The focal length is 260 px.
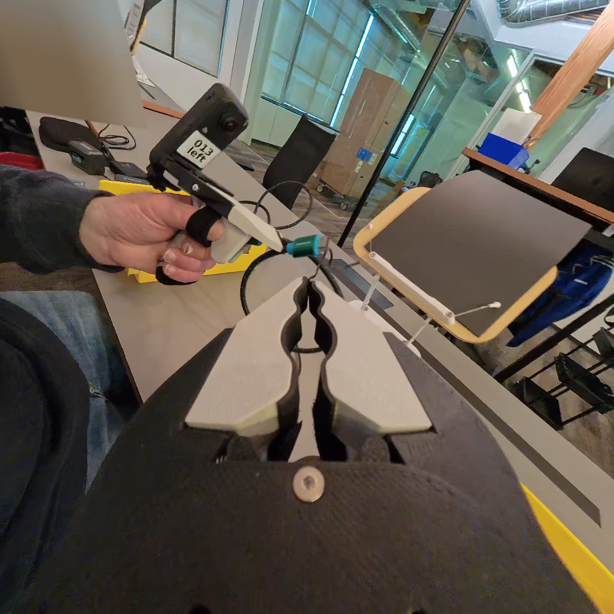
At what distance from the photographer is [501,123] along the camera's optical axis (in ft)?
4.68

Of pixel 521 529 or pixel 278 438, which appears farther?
pixel 278 438

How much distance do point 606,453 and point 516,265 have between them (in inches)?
100.68

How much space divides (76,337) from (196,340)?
159mm

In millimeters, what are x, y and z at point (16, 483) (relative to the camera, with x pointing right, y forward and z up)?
(-233, 207, -142)

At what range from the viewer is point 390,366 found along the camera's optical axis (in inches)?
3.17

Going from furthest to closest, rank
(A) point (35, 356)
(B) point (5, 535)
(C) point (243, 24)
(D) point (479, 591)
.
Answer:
(C) point (243, 24)
(A) point (35, 356)
(B) point (5, 535)
(D) point (479, 591)

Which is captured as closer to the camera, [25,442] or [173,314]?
[25,442]

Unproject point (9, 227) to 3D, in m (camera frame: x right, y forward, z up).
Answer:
(-0.279, 0.242, 0.075)

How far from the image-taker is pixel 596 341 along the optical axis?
162.7cm

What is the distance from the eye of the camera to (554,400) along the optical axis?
1.92 metres

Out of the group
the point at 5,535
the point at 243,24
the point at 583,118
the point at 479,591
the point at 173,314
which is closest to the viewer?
the point at 479,591

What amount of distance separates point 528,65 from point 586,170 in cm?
286.5

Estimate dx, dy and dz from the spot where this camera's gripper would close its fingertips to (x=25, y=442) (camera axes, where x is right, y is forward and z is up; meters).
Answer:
(-0.247, 0.073, -0.134)

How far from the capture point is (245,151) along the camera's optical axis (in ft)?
15.06

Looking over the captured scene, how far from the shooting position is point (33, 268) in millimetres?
274

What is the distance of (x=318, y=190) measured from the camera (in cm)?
437.3

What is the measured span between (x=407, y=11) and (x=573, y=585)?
21.285 ft

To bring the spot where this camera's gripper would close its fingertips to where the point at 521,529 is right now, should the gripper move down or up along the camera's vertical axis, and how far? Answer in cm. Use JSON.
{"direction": "down", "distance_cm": 5.6}

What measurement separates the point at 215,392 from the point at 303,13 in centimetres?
644.9

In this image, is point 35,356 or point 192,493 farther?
point 35,356

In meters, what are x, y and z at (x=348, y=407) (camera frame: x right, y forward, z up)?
(0.011, 0.068, -0.027)

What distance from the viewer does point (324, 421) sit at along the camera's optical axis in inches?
15.74

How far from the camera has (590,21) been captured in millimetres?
2548

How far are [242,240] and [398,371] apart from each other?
0.20 m

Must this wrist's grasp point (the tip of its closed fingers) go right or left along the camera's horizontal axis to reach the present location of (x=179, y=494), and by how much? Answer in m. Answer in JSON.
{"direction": "left", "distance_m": 0.024}

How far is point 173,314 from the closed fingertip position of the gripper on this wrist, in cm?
38.7
